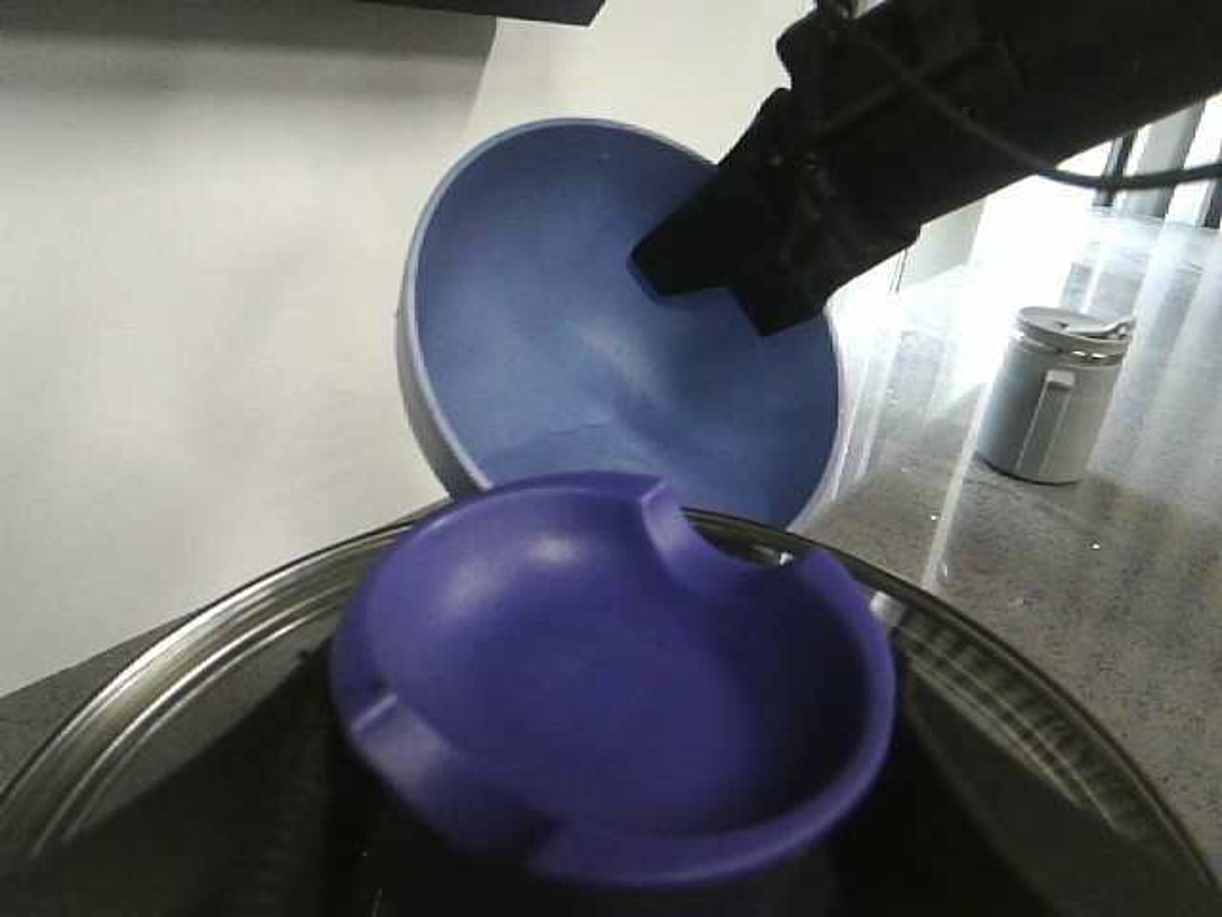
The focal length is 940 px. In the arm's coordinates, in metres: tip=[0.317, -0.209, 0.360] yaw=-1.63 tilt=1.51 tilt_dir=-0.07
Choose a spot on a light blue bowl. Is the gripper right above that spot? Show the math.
Light blue bowl: at (575, 327)
Where the gripper would land: (608, 688)
Error right in the image ≈ -0.006 m
Error up in the image ≈ 0.231 m
Image right, in the arm's axes = (cos(yaw), sin(yaw)) = (cos(-1.63), sin(-1.63)) = (-0.059, -0.998)
Image up, in the arm's axes = (-sin(yaw), cos(yaw)) = (0.998, -0.059)
Move = error right * image right + error up * image up = -0.006 * (-0.059, -0.998) + 0.231 * (0.998, -0.059) = (0.231, -0.008) m
New position = tip + move = (0.317, -0.209) + (0.231, -0.008) = (0.548, -0.217) m
Length of the move = sqrt(0.231^2 + (-0.008)^2) = 0.231 m
Lined up (within 0.02 m)? 0.231 >= 0.02, so no
